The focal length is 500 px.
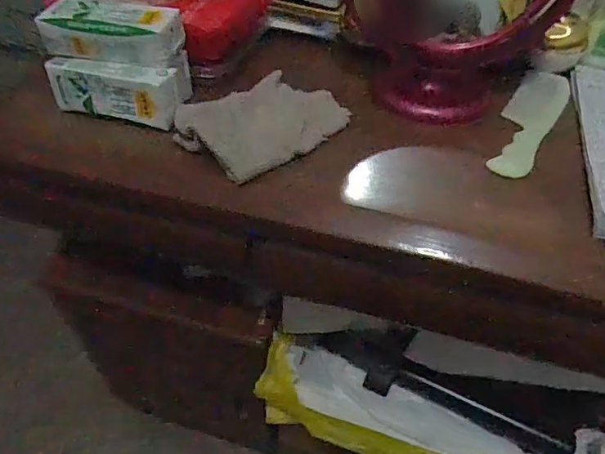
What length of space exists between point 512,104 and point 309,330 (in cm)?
34.0

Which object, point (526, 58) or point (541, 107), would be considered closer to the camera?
point (541, 107)

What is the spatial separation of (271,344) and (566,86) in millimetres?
440

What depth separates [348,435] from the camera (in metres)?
0.604

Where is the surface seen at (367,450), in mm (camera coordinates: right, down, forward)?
(77, 266, 599)

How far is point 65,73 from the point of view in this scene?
46.1 centimetres

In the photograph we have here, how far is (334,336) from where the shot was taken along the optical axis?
2.040 feet

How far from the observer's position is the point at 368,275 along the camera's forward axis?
18.53 inches

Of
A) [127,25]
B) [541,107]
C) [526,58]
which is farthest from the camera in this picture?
[526,58]

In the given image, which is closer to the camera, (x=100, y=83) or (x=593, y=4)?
(x=100, y=83)

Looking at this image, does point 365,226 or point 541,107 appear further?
point 541,107

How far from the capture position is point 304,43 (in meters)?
0.606

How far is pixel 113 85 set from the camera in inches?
18.05

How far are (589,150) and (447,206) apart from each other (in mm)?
135

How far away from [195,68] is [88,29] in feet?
0.356

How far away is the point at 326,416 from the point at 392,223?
277 millimetres

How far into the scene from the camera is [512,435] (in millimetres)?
585

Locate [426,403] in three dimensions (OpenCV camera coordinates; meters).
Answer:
(0.150, 0.215, 0.613)

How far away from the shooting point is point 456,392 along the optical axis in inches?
23.93

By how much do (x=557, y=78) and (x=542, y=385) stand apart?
34.5 centimetres

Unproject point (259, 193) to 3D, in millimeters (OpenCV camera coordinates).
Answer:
(-37, -29, 435)

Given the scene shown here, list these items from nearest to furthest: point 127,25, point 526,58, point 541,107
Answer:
point 127,25 → point 541,107 → point 526,58

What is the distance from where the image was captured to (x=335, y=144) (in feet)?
1.543
